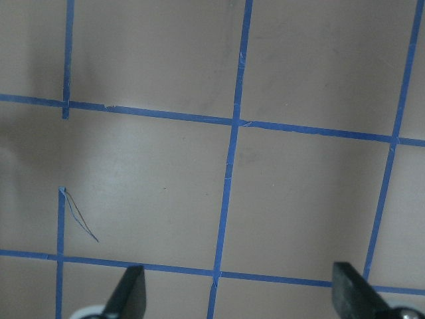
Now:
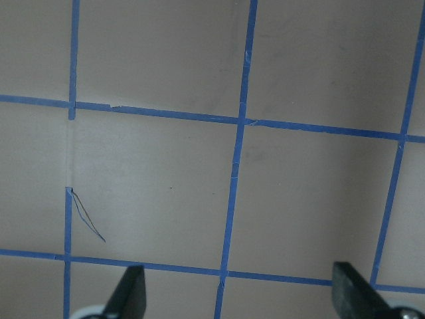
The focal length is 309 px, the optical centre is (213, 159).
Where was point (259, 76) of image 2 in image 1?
[254, 78]
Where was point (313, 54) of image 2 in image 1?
[306, 57]
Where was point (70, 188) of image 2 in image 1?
[63, 187]
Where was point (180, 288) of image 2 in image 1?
[173, 289]
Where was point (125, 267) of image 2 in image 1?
[120, 267]
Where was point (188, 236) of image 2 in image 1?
[182, 237]
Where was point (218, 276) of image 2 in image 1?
[212, 277]
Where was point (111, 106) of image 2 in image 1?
[105, 106]
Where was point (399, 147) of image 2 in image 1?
[391, 149]
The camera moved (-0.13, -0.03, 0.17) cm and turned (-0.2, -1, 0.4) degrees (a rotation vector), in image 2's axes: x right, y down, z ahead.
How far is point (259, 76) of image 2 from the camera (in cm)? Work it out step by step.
Same point in image 1: (254, 78)
Lens distortion: small
With the camera's turn undone = (254, 78) rotated by (0.2, 1, -0.4) degrees = (259, 76)
Parallax in x = 259 − 259 = 0 px, too small to triangulate
Estimated depth ≈ 43.8 cm
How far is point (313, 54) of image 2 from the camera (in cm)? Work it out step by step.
Same point in image 1: (306, 57)
Lens distortion: small
With the camera's turn undone = (306, 57) rotated by (0.2, 1, -0.4) degrees = (311, 55)
Parallax in x = 311 − 313 = -2 px, too small to triangulate
Estimated depth ≈ 43.2 cm
